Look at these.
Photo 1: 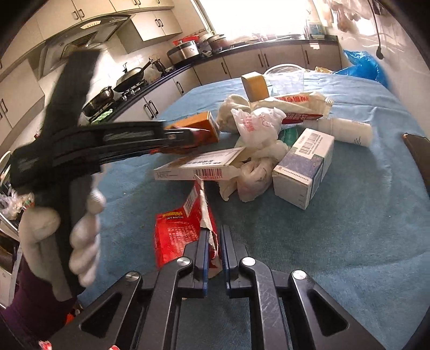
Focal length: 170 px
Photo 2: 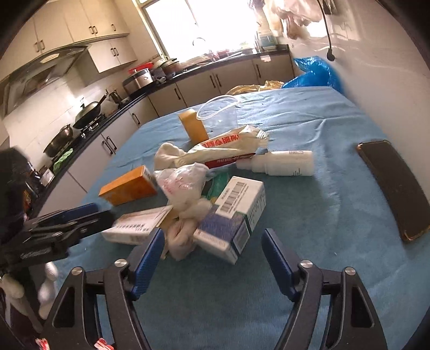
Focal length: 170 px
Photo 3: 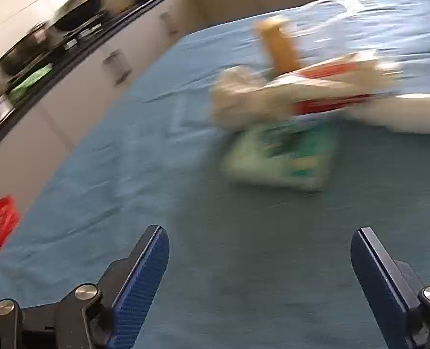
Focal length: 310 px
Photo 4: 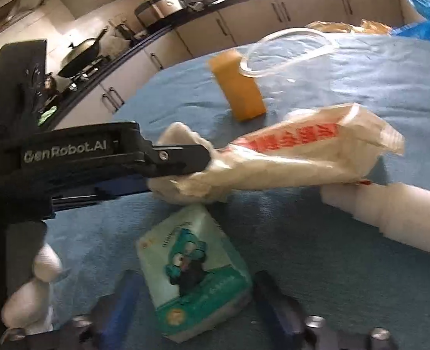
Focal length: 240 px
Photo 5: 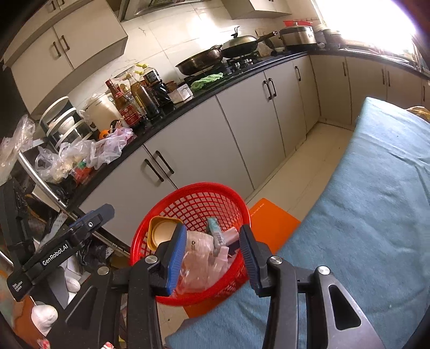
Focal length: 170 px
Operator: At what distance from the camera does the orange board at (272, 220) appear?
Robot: approx. 15.1 inches
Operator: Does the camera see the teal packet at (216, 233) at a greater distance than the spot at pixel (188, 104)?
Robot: nope
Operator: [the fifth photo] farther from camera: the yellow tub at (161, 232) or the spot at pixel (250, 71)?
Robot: the spot at pixel (250, 71)
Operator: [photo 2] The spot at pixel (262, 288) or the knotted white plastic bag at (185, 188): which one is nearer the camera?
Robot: the spot at pixel (262, 288)
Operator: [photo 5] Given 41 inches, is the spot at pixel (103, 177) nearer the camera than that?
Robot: yep
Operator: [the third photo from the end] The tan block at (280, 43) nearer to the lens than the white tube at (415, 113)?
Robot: nope
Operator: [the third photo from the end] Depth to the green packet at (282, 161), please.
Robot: approx. 8.6 inches
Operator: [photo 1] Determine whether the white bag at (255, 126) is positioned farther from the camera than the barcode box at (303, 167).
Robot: yep
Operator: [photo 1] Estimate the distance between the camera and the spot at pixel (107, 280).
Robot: approx. 5.9 inches
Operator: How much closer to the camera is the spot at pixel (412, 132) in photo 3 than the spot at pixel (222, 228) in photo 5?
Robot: 5.9 inches
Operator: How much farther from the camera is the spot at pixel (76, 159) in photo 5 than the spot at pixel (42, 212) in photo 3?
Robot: 7.2 inches
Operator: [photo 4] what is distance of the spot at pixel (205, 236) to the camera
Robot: approx. 5.1 inches
